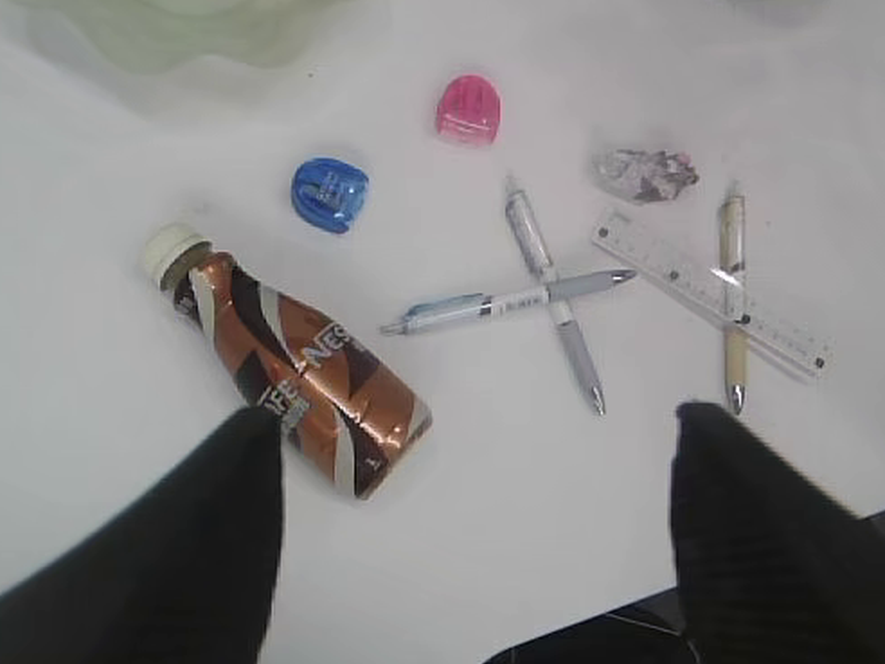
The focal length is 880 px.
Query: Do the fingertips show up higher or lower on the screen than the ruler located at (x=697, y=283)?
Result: The fingertips are lower in the shot.
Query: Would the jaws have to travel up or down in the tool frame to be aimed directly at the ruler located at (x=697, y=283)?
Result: The gripper should go down.
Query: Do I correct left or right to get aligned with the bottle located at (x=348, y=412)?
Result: Going by the photo, left.
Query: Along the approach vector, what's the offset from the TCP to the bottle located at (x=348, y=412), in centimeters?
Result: 25.3 cm along the approach axis.
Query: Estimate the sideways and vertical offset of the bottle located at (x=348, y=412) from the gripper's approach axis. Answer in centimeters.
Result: Go 5.8 cm left and 15.3 cm down.
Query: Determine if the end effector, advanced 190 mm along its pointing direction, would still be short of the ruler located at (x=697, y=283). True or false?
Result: True
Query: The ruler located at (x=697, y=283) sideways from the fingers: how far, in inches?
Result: For the ruler located at (x=697, y=283): 5.4 in right.
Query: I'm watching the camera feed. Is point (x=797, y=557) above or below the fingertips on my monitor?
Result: Point (x=797, y=557) appears below the fingertips in the camera image.
